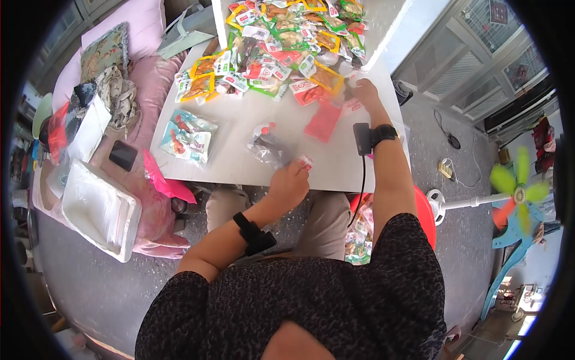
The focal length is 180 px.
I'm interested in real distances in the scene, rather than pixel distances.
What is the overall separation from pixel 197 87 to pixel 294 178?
0.40m

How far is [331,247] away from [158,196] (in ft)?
1.93

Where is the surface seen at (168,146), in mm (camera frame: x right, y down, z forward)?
(-329, -91, 417)

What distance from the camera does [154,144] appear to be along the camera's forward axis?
41.8 centimetres

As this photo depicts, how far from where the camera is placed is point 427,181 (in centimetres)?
104.1

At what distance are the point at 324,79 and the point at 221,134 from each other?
33.6 centimetres

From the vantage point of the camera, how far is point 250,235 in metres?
0.36

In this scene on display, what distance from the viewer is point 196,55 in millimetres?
475

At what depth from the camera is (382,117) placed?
13.84 inches

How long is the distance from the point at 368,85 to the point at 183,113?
19.74 inches

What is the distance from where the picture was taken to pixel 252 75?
1.472 feet

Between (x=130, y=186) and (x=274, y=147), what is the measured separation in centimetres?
49.7

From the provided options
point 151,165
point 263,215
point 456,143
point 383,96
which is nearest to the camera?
point 263,215

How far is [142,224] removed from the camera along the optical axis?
1.403 feet

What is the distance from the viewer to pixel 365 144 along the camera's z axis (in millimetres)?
367

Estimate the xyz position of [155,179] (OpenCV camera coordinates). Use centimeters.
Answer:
(-36.1, -0.2, 40.2)

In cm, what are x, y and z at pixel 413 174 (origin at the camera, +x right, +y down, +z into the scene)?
(84.8, -3.8, 103.2)

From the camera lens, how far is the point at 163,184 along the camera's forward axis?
0.41 meters

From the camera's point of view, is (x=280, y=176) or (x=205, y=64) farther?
(x=205, y=64)

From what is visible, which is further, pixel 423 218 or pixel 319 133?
pixel 423 218

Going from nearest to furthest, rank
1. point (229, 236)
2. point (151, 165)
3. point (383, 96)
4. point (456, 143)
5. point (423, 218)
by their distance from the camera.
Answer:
point (229, 236) < point (151, 165) < point (383, 96) < point (423, 218) < point (456, 143)

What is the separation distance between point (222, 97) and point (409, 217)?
526 mm

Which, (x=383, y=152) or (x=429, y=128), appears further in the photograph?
(x=429, y=128)
